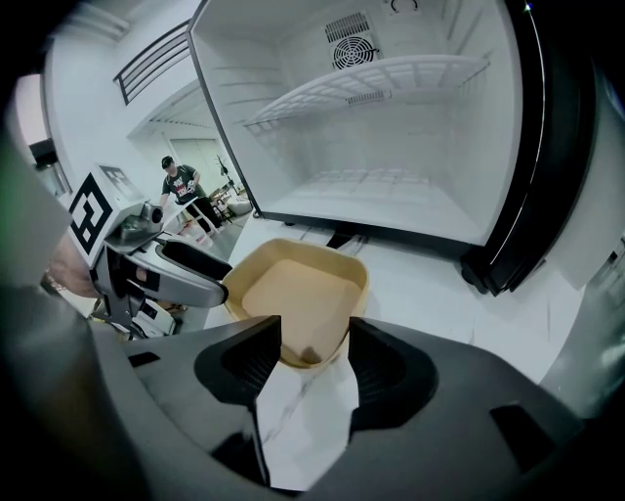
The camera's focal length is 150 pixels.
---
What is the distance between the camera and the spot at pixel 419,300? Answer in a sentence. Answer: Its depth is about 14.1 cm.
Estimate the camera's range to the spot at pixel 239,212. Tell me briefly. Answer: Approximately 327.7 cm.
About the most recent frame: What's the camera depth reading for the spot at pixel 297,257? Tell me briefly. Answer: Looks like 18.1 cm.
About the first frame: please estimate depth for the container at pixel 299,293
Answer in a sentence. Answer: It's about 15.4 cm away.
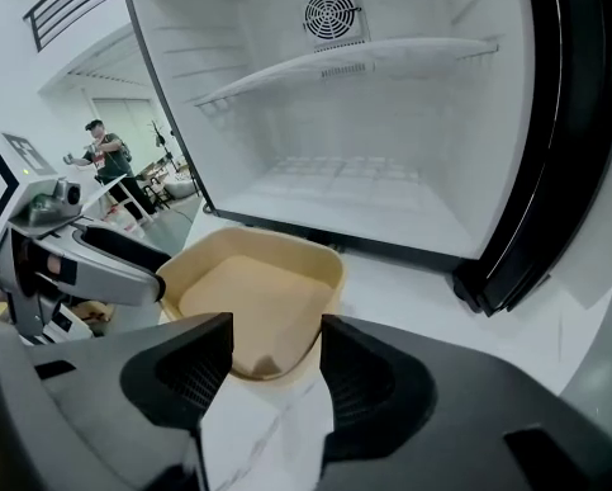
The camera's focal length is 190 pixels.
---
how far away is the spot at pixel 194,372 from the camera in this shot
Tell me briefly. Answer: Approximately 7.1 cm.
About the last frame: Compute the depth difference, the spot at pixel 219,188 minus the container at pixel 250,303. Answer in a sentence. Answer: That's about 13.4 cm.
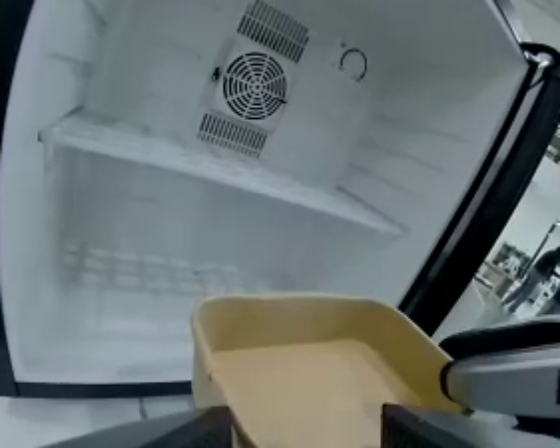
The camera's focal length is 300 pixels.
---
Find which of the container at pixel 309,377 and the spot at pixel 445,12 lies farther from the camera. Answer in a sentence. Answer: The spot at pixel 445,12 is deeper.
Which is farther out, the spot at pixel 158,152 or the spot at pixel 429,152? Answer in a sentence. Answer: I'd go with the spot at pixel 429,152.
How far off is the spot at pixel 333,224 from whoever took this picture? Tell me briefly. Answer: Roughly 44.5 cm from the viewpoint.
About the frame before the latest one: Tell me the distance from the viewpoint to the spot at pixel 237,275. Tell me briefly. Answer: Depth: 19.7 cm.
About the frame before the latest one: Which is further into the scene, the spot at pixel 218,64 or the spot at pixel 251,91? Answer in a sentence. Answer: The spot at pixel 251,91 is the farther one.
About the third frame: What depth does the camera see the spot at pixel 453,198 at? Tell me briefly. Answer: Approximately 30.1 cm.
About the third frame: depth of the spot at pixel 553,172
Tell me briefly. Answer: Close to 405.4 cm.
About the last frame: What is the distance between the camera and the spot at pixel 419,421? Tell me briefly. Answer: Looks like 7.2 cm.
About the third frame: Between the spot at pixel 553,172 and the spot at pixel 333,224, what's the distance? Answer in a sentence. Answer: I get 594.6 cm.
